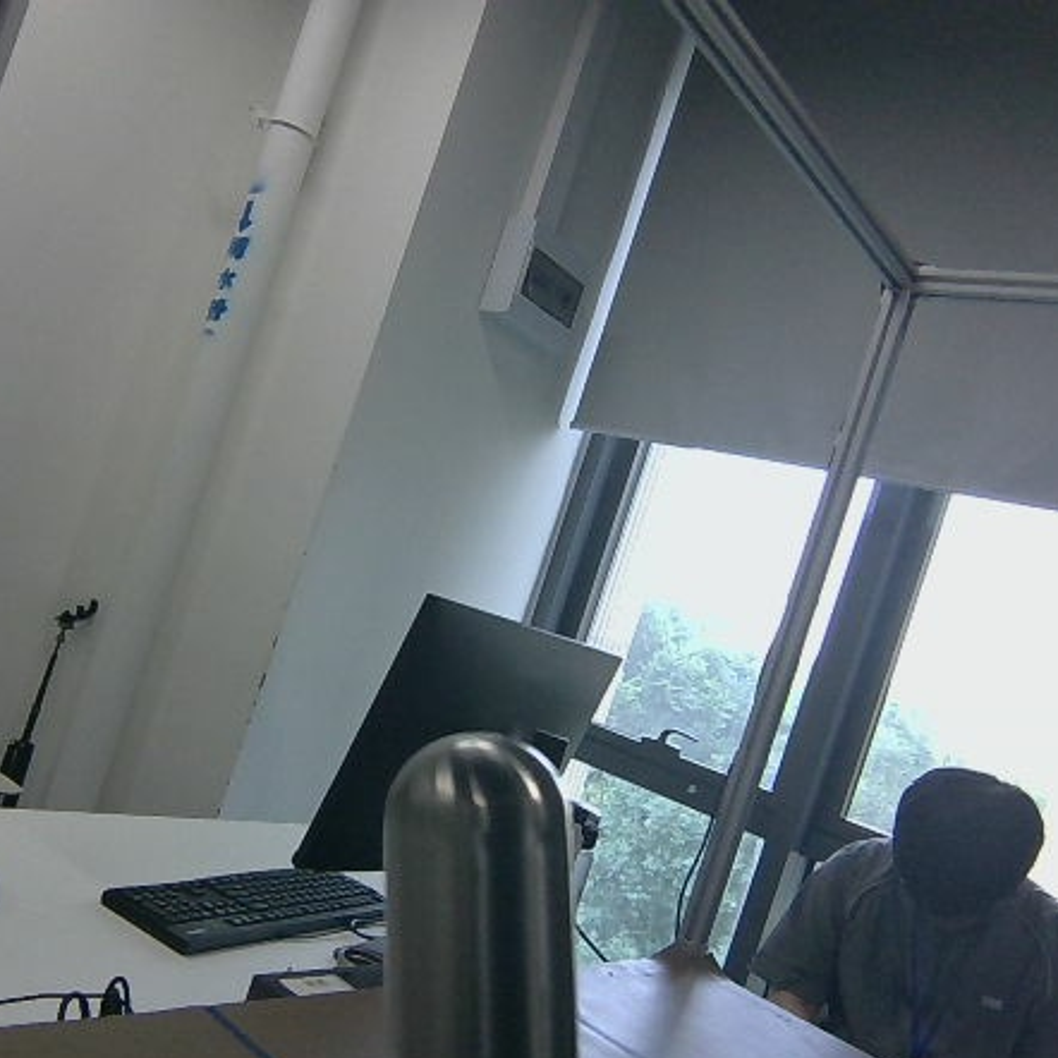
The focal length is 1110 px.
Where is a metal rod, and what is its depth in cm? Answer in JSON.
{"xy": [846, 465], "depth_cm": 141.9}
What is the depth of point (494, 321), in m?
2.818
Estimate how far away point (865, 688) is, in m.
2.726
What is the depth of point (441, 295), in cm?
264.6
